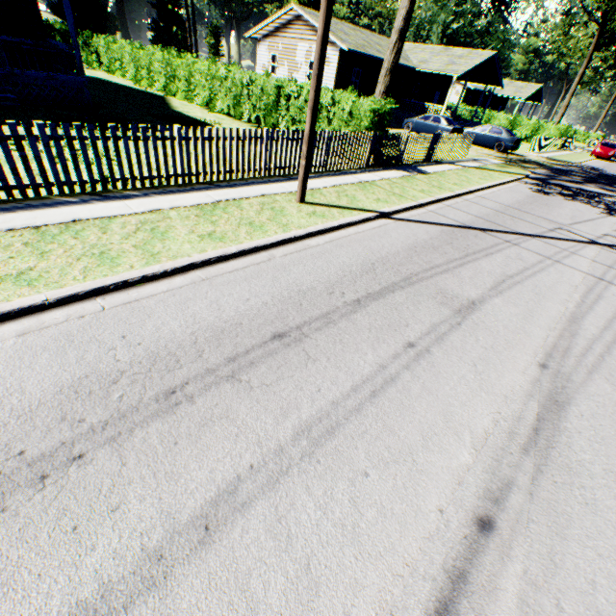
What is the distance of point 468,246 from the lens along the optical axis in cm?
734

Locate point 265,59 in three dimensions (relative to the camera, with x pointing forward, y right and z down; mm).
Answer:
(28547, -3970, -23061)

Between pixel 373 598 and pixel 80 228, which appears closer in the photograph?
pixel 373 598

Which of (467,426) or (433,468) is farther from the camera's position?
(467,426)

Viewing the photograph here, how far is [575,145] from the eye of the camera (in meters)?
47.4

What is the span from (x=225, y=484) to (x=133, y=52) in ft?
100

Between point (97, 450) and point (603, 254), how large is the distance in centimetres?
1172

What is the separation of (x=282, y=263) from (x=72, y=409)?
11.7 ft

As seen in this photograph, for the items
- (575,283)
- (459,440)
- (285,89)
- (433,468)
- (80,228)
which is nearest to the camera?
(433,468)

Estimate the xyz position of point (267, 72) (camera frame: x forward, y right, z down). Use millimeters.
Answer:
(15336, -2037, -11718)

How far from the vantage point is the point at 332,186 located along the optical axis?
9.32 meters

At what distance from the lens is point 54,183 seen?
19.5ft

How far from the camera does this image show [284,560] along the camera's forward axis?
213 centimetres

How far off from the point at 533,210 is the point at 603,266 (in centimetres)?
435

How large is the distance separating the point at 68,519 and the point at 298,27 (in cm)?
3331

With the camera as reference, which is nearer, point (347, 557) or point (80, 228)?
point (347, 557)

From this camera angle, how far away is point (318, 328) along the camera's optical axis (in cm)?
415

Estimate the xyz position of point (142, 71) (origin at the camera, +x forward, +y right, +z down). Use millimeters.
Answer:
(22359, -11983, -17154)

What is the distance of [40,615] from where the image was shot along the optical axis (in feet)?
5.82

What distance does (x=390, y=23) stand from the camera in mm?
74625

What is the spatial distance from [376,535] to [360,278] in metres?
3.81

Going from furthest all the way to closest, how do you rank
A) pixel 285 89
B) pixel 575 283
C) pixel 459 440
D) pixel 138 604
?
pixel 285 89
pixel 575 283
pixel 459 440
pixel 138 604

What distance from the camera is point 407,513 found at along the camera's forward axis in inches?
98.0
